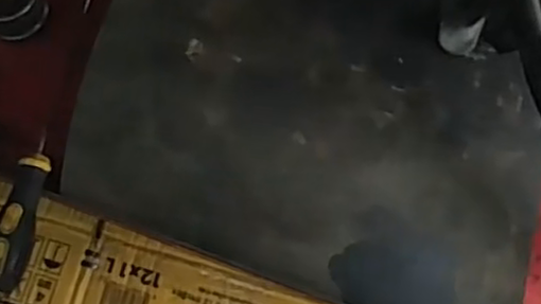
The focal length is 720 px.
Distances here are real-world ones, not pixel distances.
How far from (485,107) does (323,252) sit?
0.520 ft

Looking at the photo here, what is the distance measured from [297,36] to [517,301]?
23.2 cm

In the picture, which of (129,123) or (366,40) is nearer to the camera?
(129,123)

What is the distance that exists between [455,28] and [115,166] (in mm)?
272

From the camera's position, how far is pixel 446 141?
52.0cm

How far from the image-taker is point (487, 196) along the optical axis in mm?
511

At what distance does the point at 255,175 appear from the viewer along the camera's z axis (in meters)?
0.500

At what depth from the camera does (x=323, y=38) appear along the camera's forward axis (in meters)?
0.546

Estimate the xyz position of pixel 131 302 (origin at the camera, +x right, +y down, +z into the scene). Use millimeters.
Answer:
(-121, 130, 622)

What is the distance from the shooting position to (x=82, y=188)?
0.495 meters

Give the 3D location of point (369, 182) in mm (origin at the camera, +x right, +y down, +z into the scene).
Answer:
(65, 20, 499)

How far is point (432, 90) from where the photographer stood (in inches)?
21.13

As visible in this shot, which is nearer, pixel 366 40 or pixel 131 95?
pixel 131 95

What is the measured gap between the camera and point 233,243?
0.499 metres

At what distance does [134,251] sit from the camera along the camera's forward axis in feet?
2.085

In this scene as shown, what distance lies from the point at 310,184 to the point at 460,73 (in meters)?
0.146

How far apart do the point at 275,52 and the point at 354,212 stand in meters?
0.130

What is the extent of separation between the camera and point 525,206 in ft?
1.683

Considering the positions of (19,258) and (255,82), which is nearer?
(19,258)

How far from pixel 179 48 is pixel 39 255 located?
24.9 centimetres

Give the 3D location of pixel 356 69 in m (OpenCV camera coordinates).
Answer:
(0.062, -0.061, 0.534)
